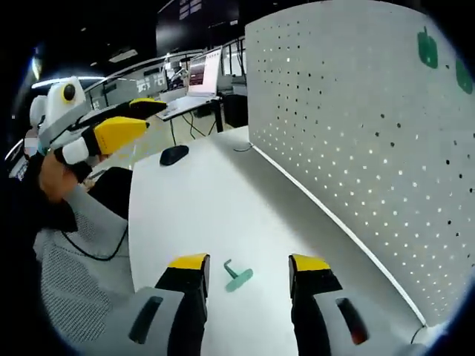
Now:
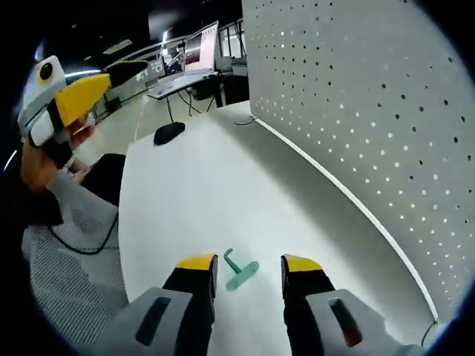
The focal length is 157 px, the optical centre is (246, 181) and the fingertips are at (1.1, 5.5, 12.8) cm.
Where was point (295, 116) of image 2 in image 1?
[287, 148]
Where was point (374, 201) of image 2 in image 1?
[362, 230]
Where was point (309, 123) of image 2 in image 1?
[298, 155]
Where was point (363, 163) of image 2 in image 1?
[353, 199]
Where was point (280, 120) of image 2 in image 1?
[274, 150]
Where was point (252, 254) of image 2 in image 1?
[248, 263]
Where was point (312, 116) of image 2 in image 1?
[303, 148]
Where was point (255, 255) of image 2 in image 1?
[250, 264]
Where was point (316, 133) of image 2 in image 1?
[304, 164]
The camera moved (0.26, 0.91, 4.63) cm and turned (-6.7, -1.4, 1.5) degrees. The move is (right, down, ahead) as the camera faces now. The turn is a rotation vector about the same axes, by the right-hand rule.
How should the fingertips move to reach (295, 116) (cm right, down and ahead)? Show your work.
Same point in image 1: (287, 148)
Lens distortion: too large to triangulate
Depth by eye ~ 26.4 cm
Right of the camera ~ 9.1 cm
Down from the camera ~ -12.1 cm
From the fingertips = (right, down, depth) - fingertips = (9.1, -12.1, 26.4) - (1.1, 5.5, 12.8) = (8.0, -17.6, 13.6) cm
Between the fingers? no
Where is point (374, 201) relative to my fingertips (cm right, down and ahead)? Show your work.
Same point in image 1: (362, 230)
Lens distortion: too large to triangulate
Depth by eye ~ 17.1 cm
Right of the camera ~ 18.5 cm
Down from the camera ~ 2.8 cm
From the fingertips = (right, down, depth) - fingertips = (18.5, 2.8, 17.1) - (1.1, 5.5, 12.8) = (17.4, -2.7, 4.3) cm
Between the fingers? no
